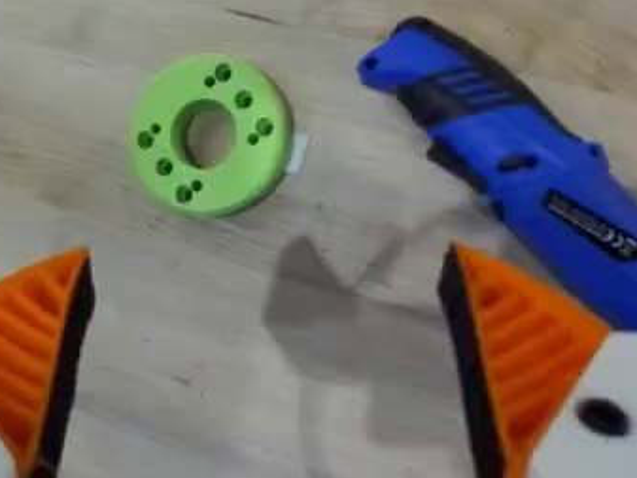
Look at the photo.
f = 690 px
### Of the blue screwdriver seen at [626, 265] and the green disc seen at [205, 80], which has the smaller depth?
the blue screwdriver

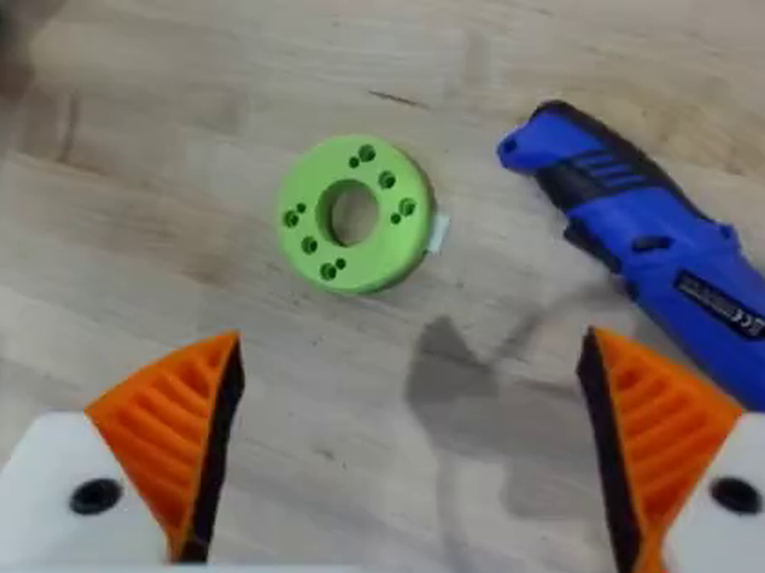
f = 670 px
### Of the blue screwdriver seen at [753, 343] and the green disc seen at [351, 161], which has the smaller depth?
the blue screwdriver

